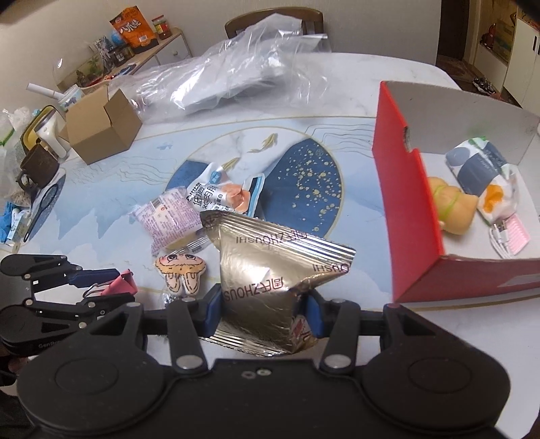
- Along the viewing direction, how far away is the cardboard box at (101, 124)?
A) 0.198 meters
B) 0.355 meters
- B) 0.355 meters
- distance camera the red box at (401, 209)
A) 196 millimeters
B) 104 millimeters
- A) 196 millimeters
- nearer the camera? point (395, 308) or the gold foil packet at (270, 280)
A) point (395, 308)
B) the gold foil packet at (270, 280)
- A) point (395, 308)
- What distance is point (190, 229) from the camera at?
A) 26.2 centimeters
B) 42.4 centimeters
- A) 26.2 centimeters
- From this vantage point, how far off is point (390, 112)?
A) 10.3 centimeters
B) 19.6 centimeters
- B) 19.6 centimeters
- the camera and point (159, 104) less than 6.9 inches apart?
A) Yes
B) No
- B) No
